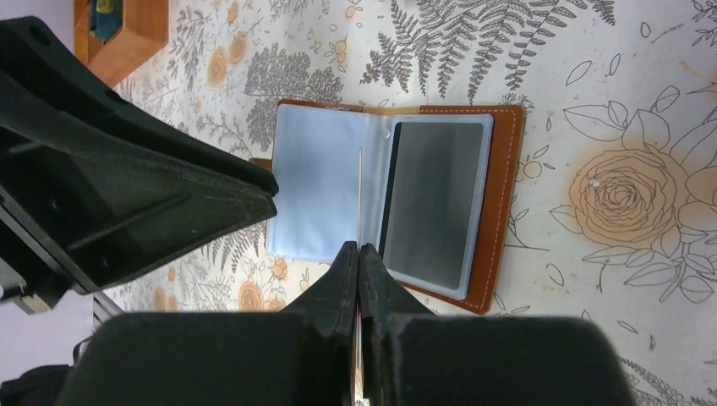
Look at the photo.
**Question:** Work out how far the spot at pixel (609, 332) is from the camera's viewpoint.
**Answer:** 0.153 metres

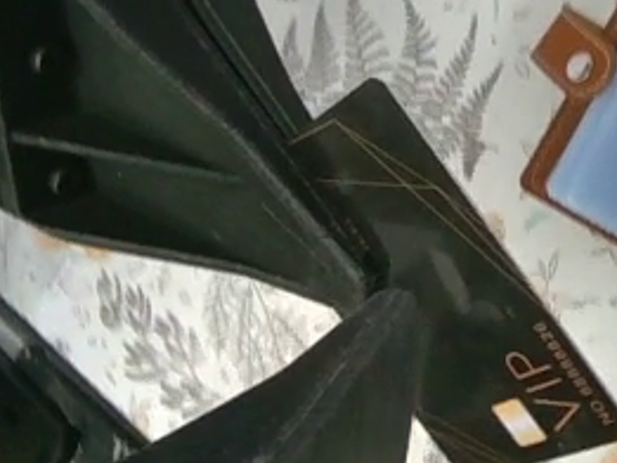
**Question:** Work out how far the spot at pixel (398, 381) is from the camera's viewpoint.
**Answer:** 0.134 metres

